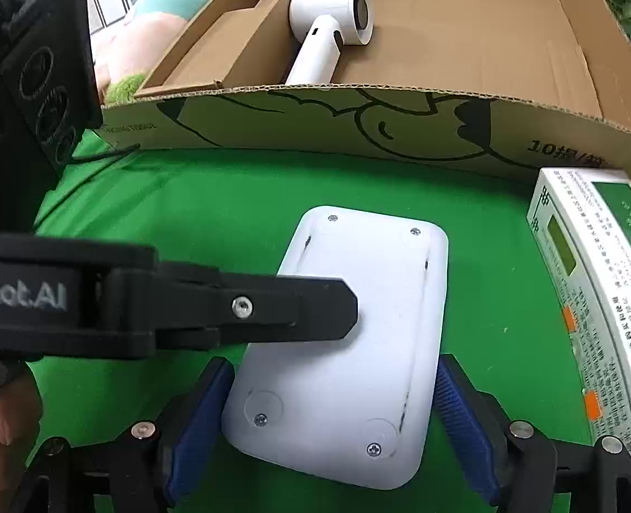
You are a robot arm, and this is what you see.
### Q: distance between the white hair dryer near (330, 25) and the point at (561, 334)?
24.3 cm

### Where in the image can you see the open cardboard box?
(441, 130)

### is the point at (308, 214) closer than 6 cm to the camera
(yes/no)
No

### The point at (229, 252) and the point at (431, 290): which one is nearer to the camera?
The point at (431, 290)

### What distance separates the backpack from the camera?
Not found

